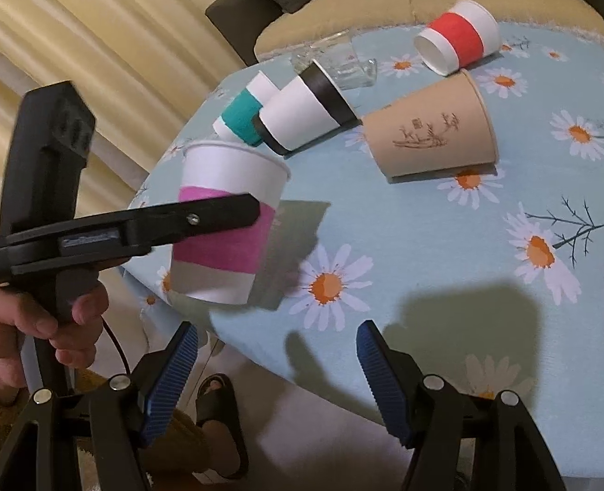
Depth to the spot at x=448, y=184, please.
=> About 7.4 inches.
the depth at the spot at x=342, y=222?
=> About 8.6 inches.
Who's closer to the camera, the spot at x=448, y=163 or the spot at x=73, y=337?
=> The spot at x=73, y=337.
